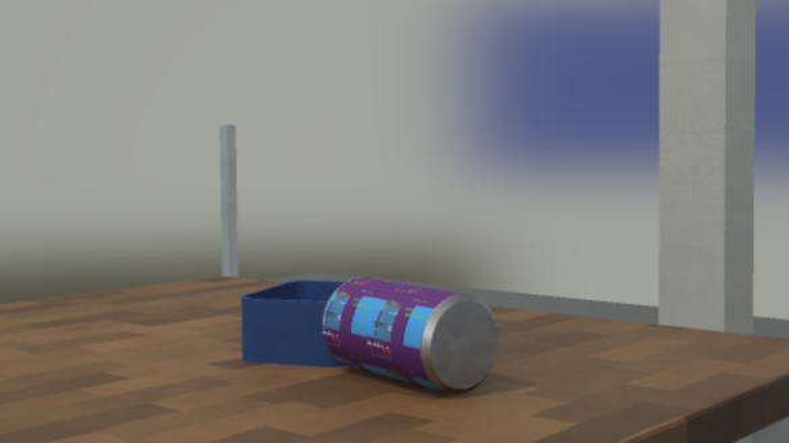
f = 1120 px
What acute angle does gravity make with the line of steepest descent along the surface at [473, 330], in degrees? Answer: 0
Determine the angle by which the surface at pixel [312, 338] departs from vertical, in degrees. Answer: 0
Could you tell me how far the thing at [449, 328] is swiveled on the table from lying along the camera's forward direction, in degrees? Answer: 37
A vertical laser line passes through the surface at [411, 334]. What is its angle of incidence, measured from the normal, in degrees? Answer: 76
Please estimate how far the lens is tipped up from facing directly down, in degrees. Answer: 86
